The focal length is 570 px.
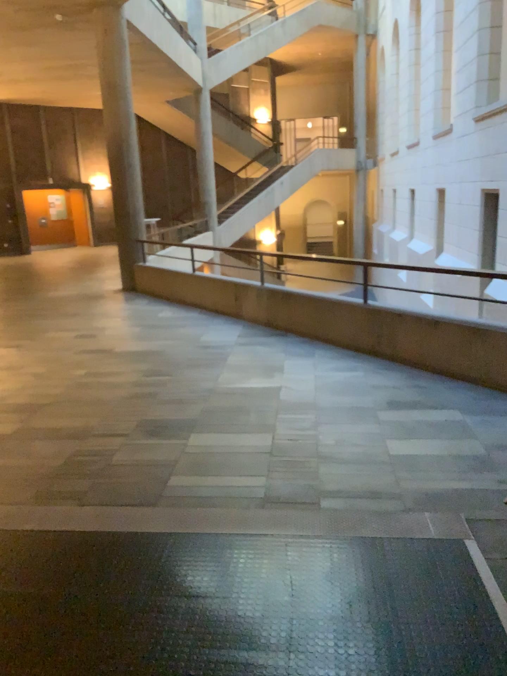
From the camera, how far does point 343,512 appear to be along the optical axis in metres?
2.96

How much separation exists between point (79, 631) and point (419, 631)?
50.7 inches

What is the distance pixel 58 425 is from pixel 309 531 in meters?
2.30

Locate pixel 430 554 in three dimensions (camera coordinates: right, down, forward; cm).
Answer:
(80, 101, 256)

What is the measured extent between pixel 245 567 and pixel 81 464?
1.56m

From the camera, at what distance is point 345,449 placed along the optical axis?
371 cm

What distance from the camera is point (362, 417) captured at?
13.8 feet

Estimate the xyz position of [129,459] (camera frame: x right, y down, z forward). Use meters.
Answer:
(-0.80, 0.84, 3.69)

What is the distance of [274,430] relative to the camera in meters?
4.05

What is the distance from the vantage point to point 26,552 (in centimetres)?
271

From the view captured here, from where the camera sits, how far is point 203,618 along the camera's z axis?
2207 millimetres

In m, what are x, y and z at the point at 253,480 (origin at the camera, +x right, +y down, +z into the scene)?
(0.01, 0.89, 3.36)

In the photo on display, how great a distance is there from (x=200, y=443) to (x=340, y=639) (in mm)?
1960

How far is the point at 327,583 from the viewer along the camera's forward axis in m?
2.38

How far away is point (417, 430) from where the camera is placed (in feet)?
12.9

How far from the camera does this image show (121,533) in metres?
2.84

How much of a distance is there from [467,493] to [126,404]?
272cm
